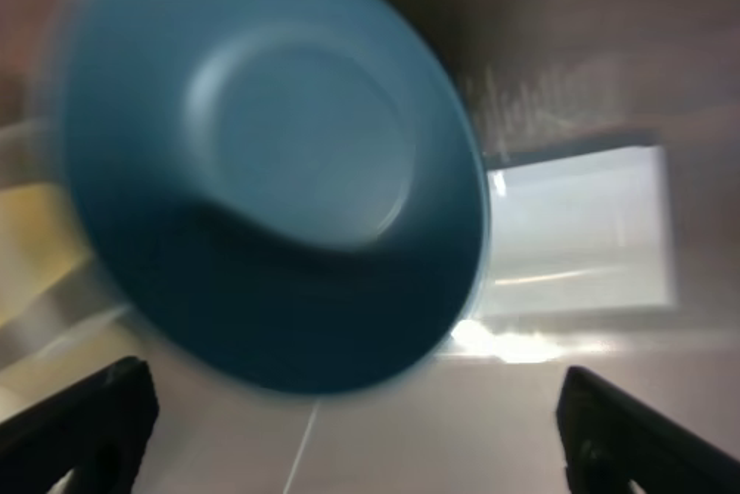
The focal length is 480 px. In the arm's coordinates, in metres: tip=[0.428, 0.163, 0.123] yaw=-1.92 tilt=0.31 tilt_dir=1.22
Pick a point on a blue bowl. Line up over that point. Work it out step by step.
Blue bowl: at (270, 164)
Going straight down, the gripper lands at: (438, 196)
Offset right in the image ≈ -0.080 m
Offset up in the image ≈ 0.004 m
Image right, in the arm's axes = (cos(yaw), sin(yaw)) = (cos(-1.92), sin(-1.92)) = (-0.342, -0.940)
Image up, in the arm's axes = (-sin(yaw), cos(yaw)) = (0.940, -0.342)
Move = offset right * image right + offset up * image up = -0.080 * (-0.342, -0.940) + 0.004 * (0.940, -0.342) = (0.031, 0.074) m
New position = tip + move = (0.428, 0.163) + (0.031, 0.074) = (0.459, 0.237) m
Distance to move = sqrt(0.031^2 + 0.074^2) = 0.080 m
Lined up already (within 0.02 m)? 0.080 >= 0.02, so no
